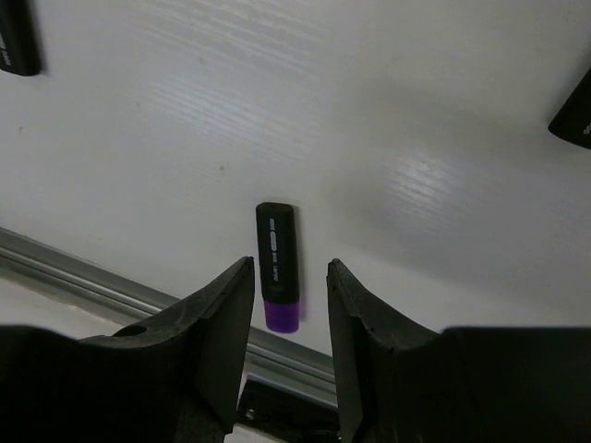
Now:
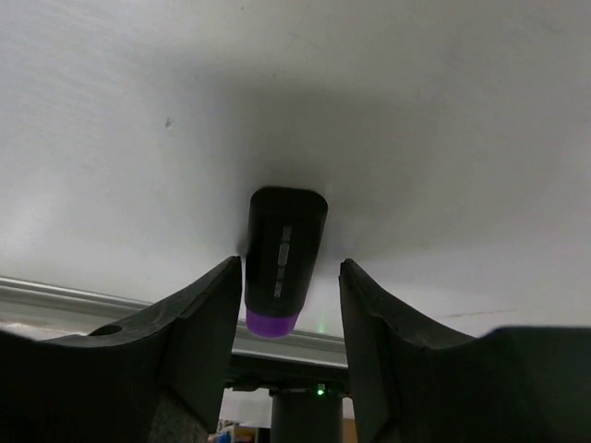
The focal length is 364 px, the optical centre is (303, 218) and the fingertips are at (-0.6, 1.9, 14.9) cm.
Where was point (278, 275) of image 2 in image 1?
[273, 259]
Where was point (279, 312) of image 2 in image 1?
[280, 296]
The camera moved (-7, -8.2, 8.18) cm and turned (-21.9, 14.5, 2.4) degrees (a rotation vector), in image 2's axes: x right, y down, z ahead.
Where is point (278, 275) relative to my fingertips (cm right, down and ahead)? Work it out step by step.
Match in image 1: (273, 259)
Lens distortion: small
Without the rotation = (273, 259) rotated by (21.9, -14.5, -2.4) degrees = (171, 118)
Disparity in y = 118 - 275 = -157 px
Pixels from centre = 118 - 218 = -100 px
Depth = (focal length * move down - pixels from centre * move ahead) / disparity = (364 * (-8.2) - (-100) * 8.18) / (-157) = (-2984.8 - (-818)) / (-157) = -2166.8 / (-157) = 13.8 cm
Right of the camera = (x - centre x) * depth / focal length = (278 - 303) * 13.8 / 364 = -0.9 cm
Down from the camera = (y - centre y) * depth / focal length = (275 - 218) * 13.8 / 364 = 2.2 cm
Offset = (right, down, depth) - fingertips = (-0.9, 2.2, 13.8) - (-0.6, 1.9, 14.9) = (-0.3, 0.3, -1.1) cm
Would the fingertips close on that exact spot? yes
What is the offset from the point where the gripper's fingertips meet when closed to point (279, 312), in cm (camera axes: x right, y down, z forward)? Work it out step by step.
Match in image 1: (280, 296)
Lens distortion: small
Without the rotation = (280, 296) rotated by (21.9, -14.5, -2.4) degrees = (184, 158)
Disparity in y = 158 - 312 = -154 px
Pixels from centre = 158 - 218 = -60 px
Depth = (focal length * move down - pixels from centre * move ahead) / disparity = (364 * (-8.2) - (-60) * 8.18) / (-154) = (-2984.8 - (-490.8)) / (-154) = -2494 / (-154) = 16.2 cm
Right of the camera = (x - centre x) * depth / focal length = (279 - 303) * 16.2 / 364 = -1.1 cm
Down from the camera = (y - centre y) * depth / focal length = (312 - 218) * 16.2 / 364 = 4.2 cm
Offset = (right, down, depth) - fingertips = (-1.1, 4.2, 16.2) - (-0.6, 1.9, 14.9) = (-0.5, 2.3, 1.3) cm
Would the fingertips close on that exact spot? no
